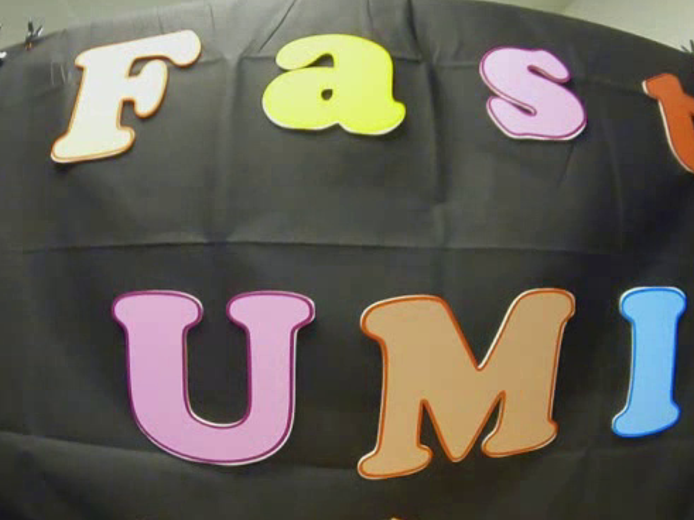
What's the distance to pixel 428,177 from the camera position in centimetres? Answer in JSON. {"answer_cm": 65.8}
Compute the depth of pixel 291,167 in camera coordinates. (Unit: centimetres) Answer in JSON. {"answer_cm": 64.8}
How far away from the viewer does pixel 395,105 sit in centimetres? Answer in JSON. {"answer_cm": 68.8}
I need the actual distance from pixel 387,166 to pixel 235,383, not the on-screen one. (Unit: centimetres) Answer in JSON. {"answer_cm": 42.2}
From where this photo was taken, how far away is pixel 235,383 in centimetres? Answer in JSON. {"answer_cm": 58.0}
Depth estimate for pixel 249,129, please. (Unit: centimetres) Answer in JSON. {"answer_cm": 66.4}
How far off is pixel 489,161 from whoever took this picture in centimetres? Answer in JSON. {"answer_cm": 66.8}
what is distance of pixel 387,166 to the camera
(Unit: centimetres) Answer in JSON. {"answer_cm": 66.0}
